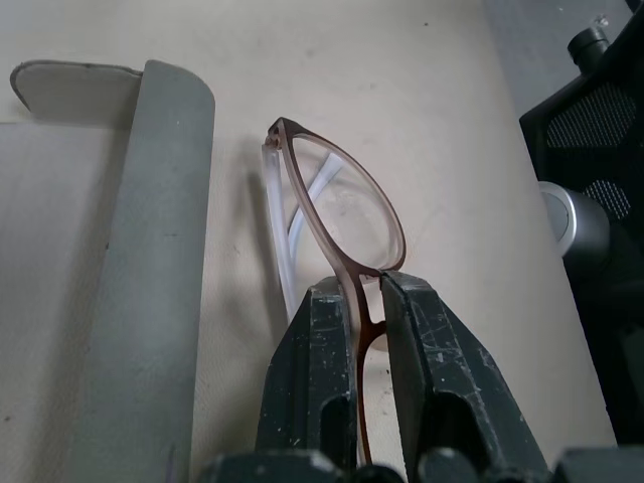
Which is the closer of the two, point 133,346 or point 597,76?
That would be point 133,346.
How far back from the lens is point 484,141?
That's 14.8 centimetres.
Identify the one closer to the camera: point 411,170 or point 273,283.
Point 273,283, I think.
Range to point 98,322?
Maybe 8.4 centimetres.
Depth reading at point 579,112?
Looks like 42.9 centimetres.
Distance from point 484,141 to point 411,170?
About 3.4 centimetres, straight-line.
